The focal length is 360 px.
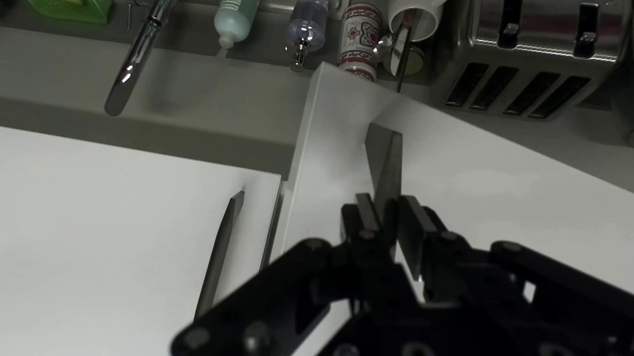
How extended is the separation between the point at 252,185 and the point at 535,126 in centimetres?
70.8

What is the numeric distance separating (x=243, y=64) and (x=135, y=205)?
576 mm

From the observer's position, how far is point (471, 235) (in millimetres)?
226

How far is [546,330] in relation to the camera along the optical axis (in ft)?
0.255

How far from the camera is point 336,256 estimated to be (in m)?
0.124

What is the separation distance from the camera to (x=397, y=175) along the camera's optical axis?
0.614ft

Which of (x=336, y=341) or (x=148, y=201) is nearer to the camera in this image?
(x=336, y=341)

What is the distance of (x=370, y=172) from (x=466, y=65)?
0.539 metres

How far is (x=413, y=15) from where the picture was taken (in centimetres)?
64.8

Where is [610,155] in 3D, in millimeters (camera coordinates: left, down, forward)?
(-641, -50, 793)

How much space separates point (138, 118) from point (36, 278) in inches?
21.45

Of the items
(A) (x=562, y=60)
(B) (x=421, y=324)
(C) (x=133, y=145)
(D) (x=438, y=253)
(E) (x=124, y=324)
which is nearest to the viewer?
(B) (x=421, y=324)

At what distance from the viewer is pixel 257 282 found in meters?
0.102

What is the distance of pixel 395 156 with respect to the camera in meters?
0.192

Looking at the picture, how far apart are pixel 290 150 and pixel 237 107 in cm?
16.8

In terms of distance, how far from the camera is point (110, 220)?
39.8 centimetres

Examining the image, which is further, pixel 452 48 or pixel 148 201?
pixel 452 48

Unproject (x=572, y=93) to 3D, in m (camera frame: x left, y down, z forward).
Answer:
(-0.487, -0.160, 0.691)

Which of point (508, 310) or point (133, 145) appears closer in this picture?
point (508, 310)

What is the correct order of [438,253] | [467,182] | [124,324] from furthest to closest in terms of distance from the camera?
[124,324] → [467,182] → [438,253]

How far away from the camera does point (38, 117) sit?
2.825ft

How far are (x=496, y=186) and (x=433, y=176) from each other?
4.1 cm

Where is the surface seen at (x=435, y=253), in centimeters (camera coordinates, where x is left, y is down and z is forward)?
(-4.1, 2.6, 12.6)
